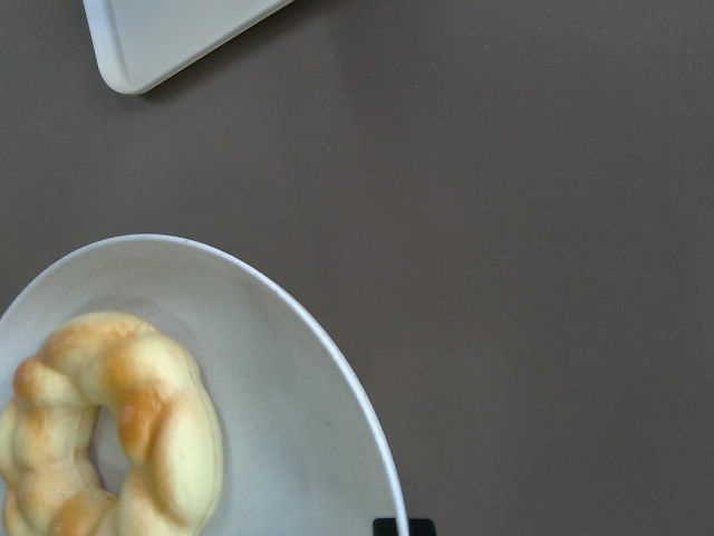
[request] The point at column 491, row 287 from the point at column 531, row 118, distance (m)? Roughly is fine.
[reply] 0.09 m.
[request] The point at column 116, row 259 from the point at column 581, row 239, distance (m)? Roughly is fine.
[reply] 0.21 m.
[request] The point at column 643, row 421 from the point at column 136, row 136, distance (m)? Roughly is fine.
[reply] 0.37 m.
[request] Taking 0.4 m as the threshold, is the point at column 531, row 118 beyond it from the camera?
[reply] No.
